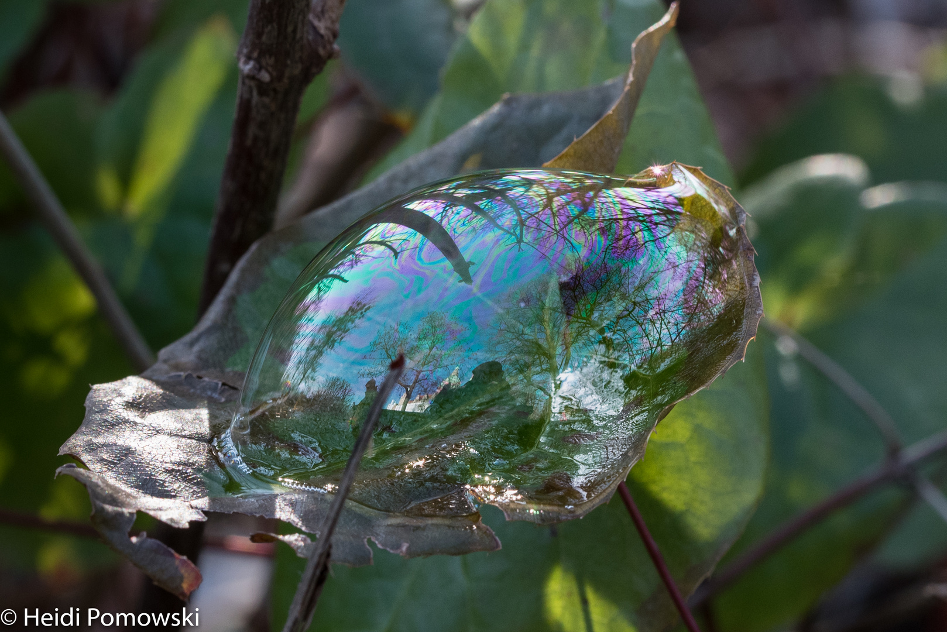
The longest measurement of the iridescent soap film is around 59 mm.
The iridescent soap film is roughly 37 mm across.
